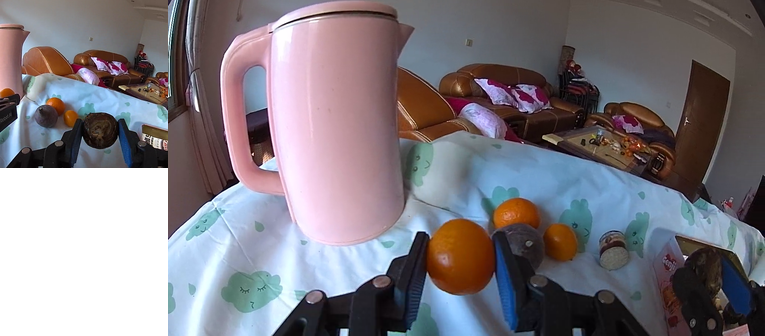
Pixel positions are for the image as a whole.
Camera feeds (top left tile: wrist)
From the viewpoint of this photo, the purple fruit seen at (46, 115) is 8.0 inches away.
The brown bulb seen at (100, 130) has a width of 1.3 inches.
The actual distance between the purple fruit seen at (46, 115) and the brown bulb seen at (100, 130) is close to 5.8 inches.
